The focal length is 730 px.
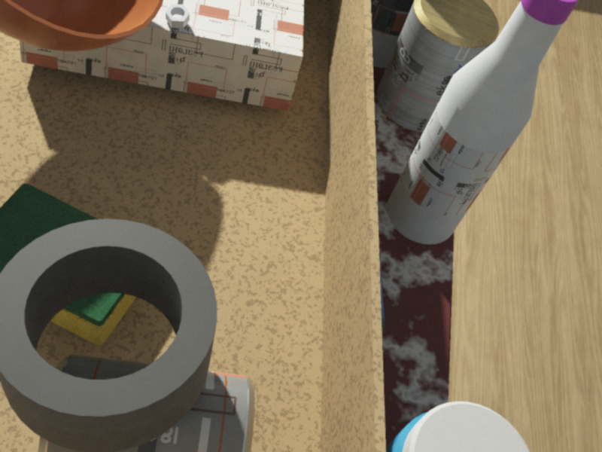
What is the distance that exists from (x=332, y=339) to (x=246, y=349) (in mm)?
60

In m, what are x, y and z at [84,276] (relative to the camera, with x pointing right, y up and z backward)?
(-0.119, -0.028, -0.404)

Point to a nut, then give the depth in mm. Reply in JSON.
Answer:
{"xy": [180, 11], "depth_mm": 572}

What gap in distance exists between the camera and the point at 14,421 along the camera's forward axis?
443 millimetres

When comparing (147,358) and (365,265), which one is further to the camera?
(147,358)

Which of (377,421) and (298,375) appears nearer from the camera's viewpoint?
(377,421)

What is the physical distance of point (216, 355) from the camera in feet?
1.627

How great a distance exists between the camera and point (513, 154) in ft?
6.646

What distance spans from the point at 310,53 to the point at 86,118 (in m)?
0.223

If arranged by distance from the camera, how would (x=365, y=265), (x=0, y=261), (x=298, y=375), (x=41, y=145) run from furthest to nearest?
(x=41, y=145), (x=298, y=375), (x=0, y=261), (x=365, y=265)

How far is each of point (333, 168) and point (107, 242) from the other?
237mm

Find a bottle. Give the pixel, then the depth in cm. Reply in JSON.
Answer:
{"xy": [475, 125], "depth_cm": 48.7}

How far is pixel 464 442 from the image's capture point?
354mm

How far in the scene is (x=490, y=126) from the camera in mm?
484

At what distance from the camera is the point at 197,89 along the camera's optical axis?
1.996 feet

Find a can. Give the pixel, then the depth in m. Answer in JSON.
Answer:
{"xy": [433, 56], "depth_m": 0.596}

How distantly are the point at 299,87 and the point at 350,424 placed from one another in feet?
1.138

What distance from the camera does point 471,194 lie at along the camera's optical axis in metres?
0.546

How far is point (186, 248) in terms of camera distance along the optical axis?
0.394 meters

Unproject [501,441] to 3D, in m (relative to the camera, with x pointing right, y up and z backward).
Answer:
(0.098, -0.105, -0.359)
